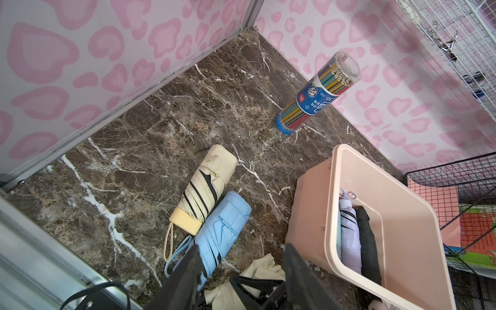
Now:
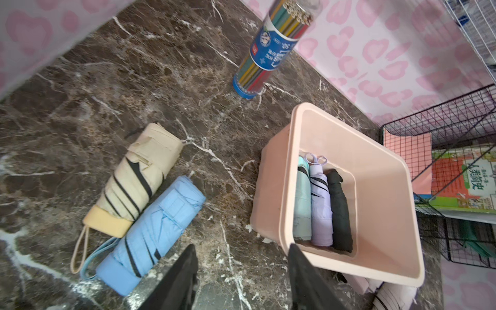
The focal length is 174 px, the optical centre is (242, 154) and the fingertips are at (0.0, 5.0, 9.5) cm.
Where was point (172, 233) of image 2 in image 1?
[229, 239]
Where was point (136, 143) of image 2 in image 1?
[208, 159]
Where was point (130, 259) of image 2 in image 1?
[199, 258]
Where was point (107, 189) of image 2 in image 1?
[188, 194]
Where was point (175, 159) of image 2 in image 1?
[231, 175]
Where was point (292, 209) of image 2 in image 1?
[335, 234]
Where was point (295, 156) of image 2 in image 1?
[337, 187]
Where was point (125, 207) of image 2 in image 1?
[200, 210]
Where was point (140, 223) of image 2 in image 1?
[205, 227]
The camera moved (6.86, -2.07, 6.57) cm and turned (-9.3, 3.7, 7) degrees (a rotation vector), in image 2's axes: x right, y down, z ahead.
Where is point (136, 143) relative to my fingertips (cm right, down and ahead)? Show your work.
Match in image 1: (208, 159)
Lens distortion: small
Without the rotation = (208, 159) rotated by (9.3, -3.7, -7) degrees = (195, 135)
Disparity in x = 195 - 136 = 59 px
Pixels from centre = 195 - 242 = -47 px
Depth = (focal length * move right - pixels from centre * move ahead) / disparity = (174 * 6.86 - (-47) * 6.57) / 59 = (1193.64 - (-308.79)) / 59 = 1502.43 / 59 = 25.5 cm
Right of the camera = (x - centre x) * depth / focal length = (136 - 242) * 25.5 / 174 = -15.5 cm
Down from the camera = (y - centre y) * depth / focal length = (143 - 154) * 25.5 / 174 = -1.6 cm
From the fingertips = (right, down, depth) - fingertips = (-15.5, -1.6, 25.5) - (0.0, 5.0, 9.5) = (-15.5, -6.6, 16.0) cm
Would closing now pinch that exact spot? no
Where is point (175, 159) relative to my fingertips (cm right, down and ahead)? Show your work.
Match in image 1: (231, 175)
Lens distortion: small
Without the rotation = (231, 175) rotated by (9.3, -3.7, -7) degrees = (221, 149)
Disparity in x = 221 - 175 = 46 px
Pixels from centre = 221 - 242 = -21 px
Depth = (focal length * move right - pixels from centre * move ahead) / disparity = (174 * 6.86 - (-21) * 6.57) / 46 = (1193.64 - (-137.97)) / 46 = 1331.61 / 46 = 28.9 cm
Right of the camera = (x - centre x) * depth / focal length = (175 - 242) * 28.9 / 174 = -11.1 cm
Down from the camera = (y - centre y) * depth / focal length = (159 - 154) * 28.9 / 174 = 0.8 cm
From the fingertips = (right, down, depth) - fingertips = (-11.1, 0.8, 28.9) - (0.0, 5.0, 9.5) = (-11.1, -4.2, 19.4) cm
Would closing now pinch that exact spot? no
